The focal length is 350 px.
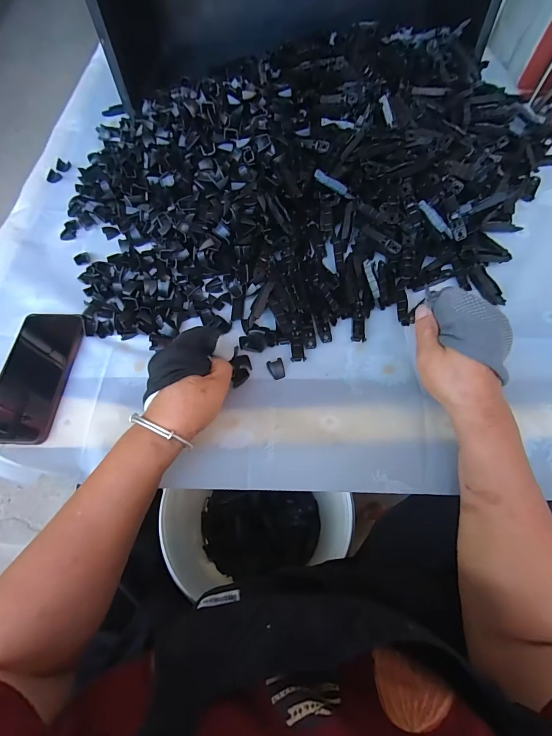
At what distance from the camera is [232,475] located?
34.2cm

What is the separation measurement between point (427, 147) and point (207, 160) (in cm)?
30.8

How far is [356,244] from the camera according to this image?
19.02 inches

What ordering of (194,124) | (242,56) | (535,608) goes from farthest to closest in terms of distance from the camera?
(242,56) > (194,124) > (535,608)

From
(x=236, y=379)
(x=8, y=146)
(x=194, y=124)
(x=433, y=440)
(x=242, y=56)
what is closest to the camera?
(x=433, y=440)

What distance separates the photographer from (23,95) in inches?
57.76

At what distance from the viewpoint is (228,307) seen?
1.500 ft

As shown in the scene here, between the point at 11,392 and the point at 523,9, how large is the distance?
3.930 ft

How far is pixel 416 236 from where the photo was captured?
1.527 ft

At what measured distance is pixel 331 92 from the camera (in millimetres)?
541

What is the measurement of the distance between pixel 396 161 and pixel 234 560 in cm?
75.7

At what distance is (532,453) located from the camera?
35.7 centimetres

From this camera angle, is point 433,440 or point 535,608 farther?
point 433,440

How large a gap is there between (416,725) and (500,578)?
0.14 metres

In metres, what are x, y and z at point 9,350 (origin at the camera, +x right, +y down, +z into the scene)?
(-0.328, -0.022, 0.429)

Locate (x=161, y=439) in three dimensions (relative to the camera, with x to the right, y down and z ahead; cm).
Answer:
(-9.9, 6.2, 30.2)

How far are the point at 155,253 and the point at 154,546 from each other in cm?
41.8

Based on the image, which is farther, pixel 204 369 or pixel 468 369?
pixel 204 369

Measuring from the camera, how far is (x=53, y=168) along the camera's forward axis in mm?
586

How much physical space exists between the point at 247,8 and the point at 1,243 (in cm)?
72.7

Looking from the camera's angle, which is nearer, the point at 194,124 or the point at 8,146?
the point at 194,124

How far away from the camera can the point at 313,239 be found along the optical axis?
0.51 metres

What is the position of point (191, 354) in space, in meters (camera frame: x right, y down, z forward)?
(-0.080, -0.013, 0.332)
